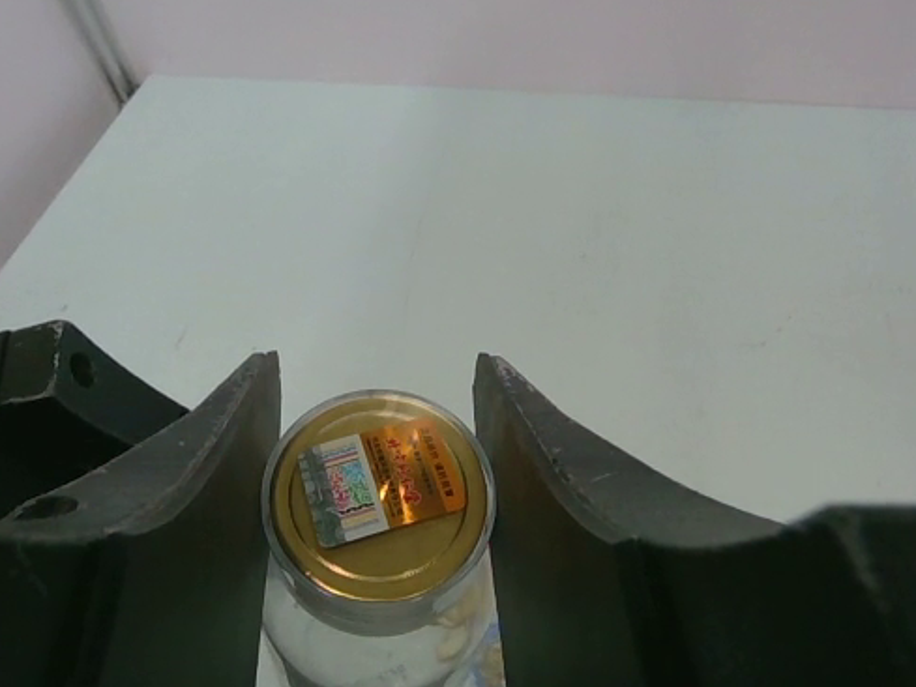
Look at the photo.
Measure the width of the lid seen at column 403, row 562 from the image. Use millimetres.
36 mm.
